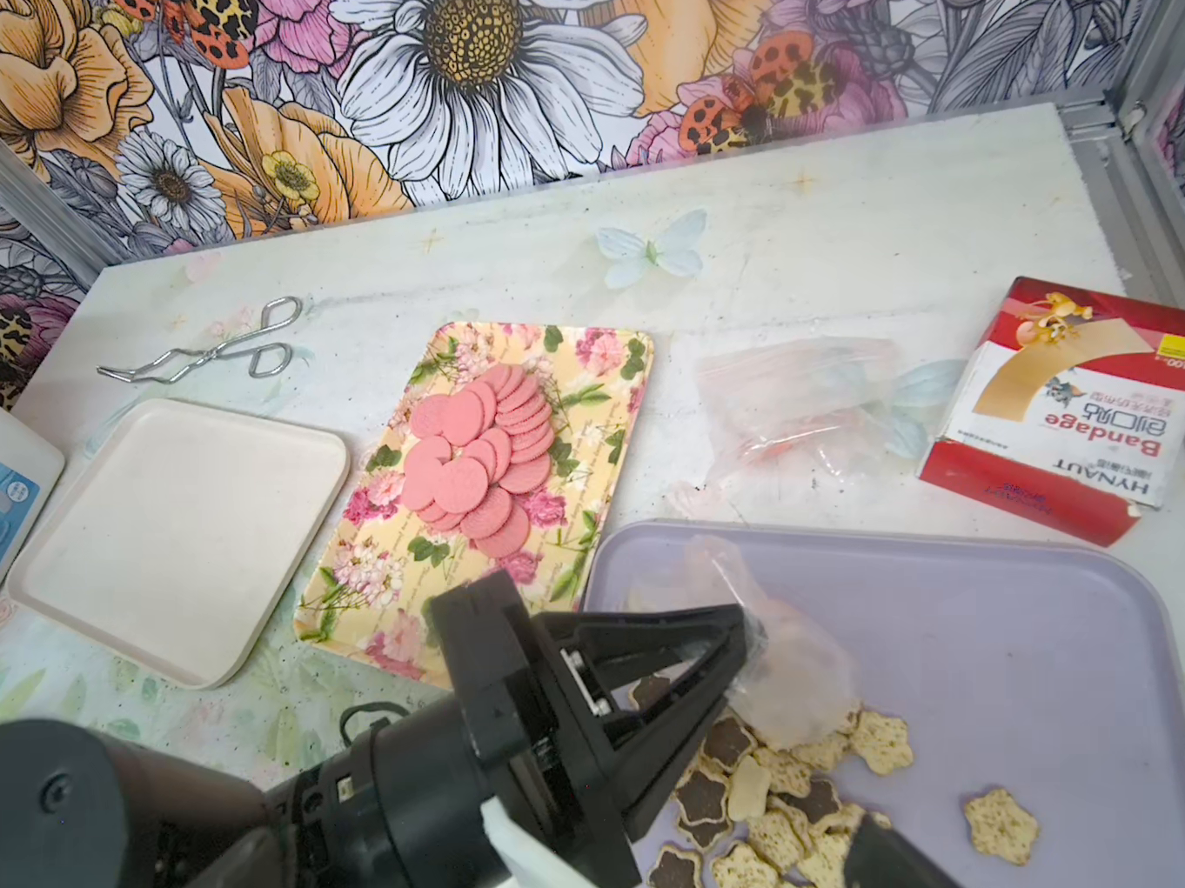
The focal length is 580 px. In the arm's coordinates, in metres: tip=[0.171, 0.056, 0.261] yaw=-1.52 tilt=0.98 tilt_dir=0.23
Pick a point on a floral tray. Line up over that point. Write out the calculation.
Floral tray: at (602, 374)
Spot straight below the gripper: (692, 860)
Error right in the picture: about -0.045 m
Error up in the picture: about 0.323 m
Picture right, in the arm's axes = (cos(yaw), sin(yaw)) = (cos(-1.52), sin(-1.52)) = (0.051, -0.999)
Picture up, in the arm's axes = (-sin(yaw), cos(yaw)) = (0.999, 0.051)
Move = error right * picture right + error up * picture up = -0.045 * (0.051, -0.999) + 0.323 * (0.999, 0.051) = (0.320, 0.061) m
Goal = tip + move = (0.171, 0.056) + (0.320, 0.061) = (0.491, 0.117) m
Distance to move = sqrt(0.320^2 + 0.061^2) = 0.326 m
Lined up to begin with (within 0.02 m)? 0.326 >= 0.02, so no
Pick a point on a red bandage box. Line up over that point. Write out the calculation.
Red bandage box: at (1069, 398)
Spot straight below the gripper: (692, 860)
Error right in the picture: about 0.234 m
Error up in the picture: about 0.219 m
Picture right, in the arm's axes = (cos(yaw), sin(yaw)) = (cos(-1.52), sin(-1.52)) = (0.051, -0.999)
Picture up, in the arm's axes = (-sin(yaw), cos(yaw)) = (0.999, 0.051)
Move = error right * picture right + error up * picture up = 0.234 * (0.051, -0.999) + 0.219 * (0.999, 0.051) = (0.231, -0.223) m
Goal = tip + move = (0.171, 0.056) + (0.231, -0.223) = (0.402, -0.167) m
Distance to move = sqrt(0.231^2 + (-0.223)^2) = 0.321 m
Lined up to begin with (within 0.02 m)? 0.321 >= 0.02, so no
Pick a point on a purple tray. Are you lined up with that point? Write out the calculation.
Purple tray: at (1061, 663)
Spot straight below the gripper: (692, 860)
Error right in the picture: about 0.201 m
Error up in the picture: about 0.088 m
Picture right, in the arm's axes = (cos(yaw), sin(yaw)) = (cos(-1.52), sin(-1.52)) = (0.051, -0.999)
Picture up, in the arm's axes = (-sin(yaw), cos(yaw)) = (0.999, 0.051)
Move = error right * picture right + error up * picture up = 0.201 * (0.051, -0.999) + 0.088 * (0.999, 0.051) = (0.098, -0.196) m
Goal = tip + move = (0.171, 0.056) + (0.098, -0.196) = (0.269, -0.140) m
Distance to move = sqrt(0.098^2 + (-0.196)^2) = 0.219 m
Lined up (within 0.02 m)? 0.219 >= 0.02, so no
